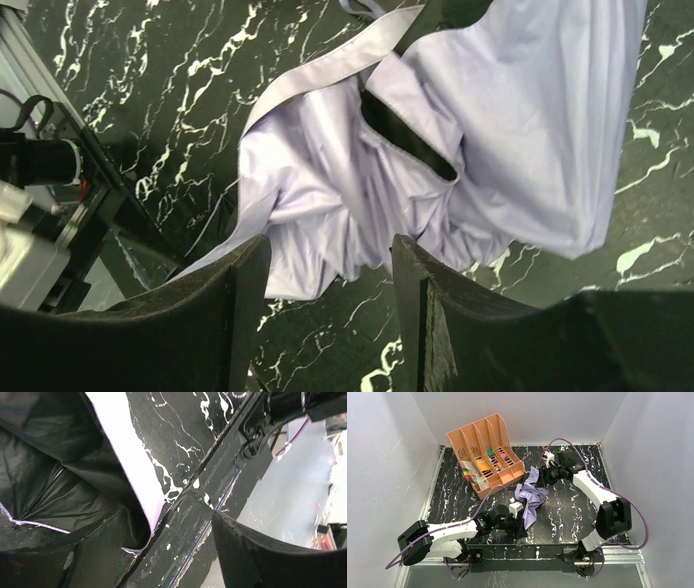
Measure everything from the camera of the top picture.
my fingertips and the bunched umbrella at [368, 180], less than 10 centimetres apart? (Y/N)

Y.

